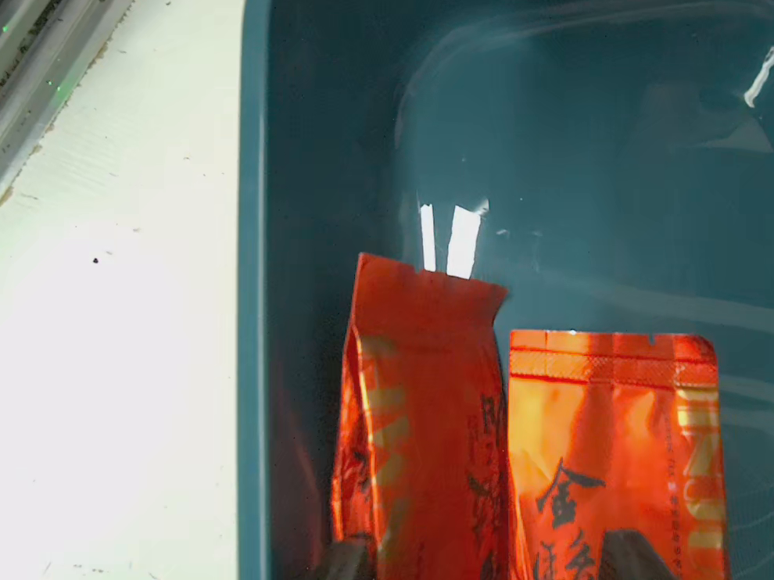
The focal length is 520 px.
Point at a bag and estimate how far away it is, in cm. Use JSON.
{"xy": [614, 423], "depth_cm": 11.6}
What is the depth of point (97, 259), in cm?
23.9
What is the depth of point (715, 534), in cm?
10.6
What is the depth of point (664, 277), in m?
0.17
